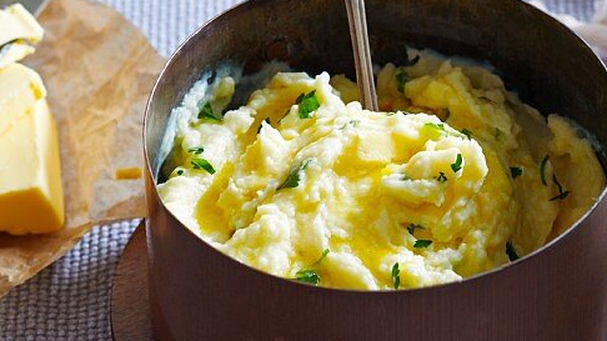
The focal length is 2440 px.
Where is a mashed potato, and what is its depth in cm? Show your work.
Pixel: (377, 175)
Edges: (162, 171), (605, 180)
Size in pixels = sqrt((605 - 162)^2 + (180 - 171)^2) = 443 px
True size: about 14.7 cm
Depth = focal length * true size / size in pixels = 2440 * 14.7 / 443 = 81.0 cm
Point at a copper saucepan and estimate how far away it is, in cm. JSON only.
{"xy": [364, 336], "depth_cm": 74.6}
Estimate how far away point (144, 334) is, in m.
0.838
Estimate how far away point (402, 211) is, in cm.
79.4
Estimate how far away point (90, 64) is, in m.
0.968
